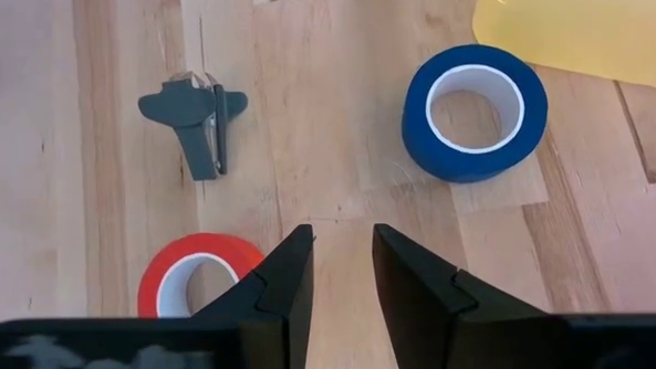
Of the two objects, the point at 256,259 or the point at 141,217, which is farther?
the point at 141,217

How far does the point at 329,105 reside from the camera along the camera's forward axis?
196 millimetres

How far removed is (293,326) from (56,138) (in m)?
0.228

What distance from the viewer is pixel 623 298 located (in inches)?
6.42

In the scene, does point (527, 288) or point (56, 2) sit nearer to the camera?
point (527, 288)

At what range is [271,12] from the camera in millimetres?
211

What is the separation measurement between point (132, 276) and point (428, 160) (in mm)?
168

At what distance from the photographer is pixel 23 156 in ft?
0.709

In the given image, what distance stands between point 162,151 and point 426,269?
0.577ft

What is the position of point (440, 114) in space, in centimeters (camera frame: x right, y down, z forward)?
(5.8, -3.6, 18.8)

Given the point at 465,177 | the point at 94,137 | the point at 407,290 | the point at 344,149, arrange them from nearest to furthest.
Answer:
the point at 407,290
the point at 465,177
the point at 344,149
the point at 94,137

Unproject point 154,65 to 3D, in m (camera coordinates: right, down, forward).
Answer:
(-0.106, -0.073, 0.215)

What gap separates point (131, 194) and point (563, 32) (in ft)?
0.763

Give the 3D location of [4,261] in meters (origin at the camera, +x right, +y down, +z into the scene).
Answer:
(-0.191, 0.046, 0.206)

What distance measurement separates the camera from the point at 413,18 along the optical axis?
7.81 inches

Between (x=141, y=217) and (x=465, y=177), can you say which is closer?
(x=465, y=177)

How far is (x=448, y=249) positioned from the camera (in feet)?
0.578

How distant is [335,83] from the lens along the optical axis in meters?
0.198

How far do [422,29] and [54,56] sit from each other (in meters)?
0.231

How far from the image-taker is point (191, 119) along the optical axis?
0.166 meters

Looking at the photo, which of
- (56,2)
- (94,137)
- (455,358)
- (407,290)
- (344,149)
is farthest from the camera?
(56,2)

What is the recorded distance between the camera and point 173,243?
170 millimetres
